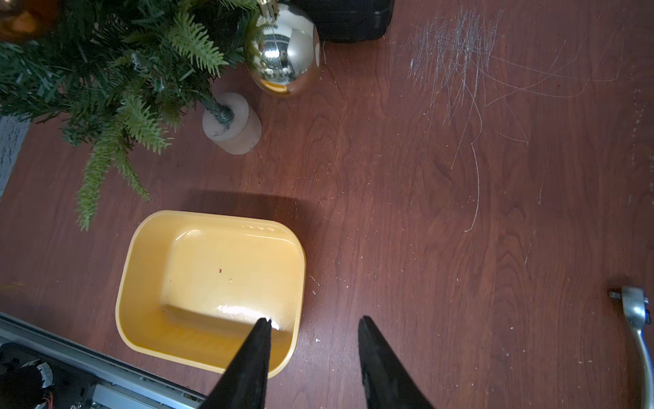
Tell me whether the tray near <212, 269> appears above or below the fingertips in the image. above
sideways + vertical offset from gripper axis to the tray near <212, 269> left by 15.9 centimetres, down by 15.4 centimetres
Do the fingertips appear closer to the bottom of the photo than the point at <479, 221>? yes
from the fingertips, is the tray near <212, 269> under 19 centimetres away no
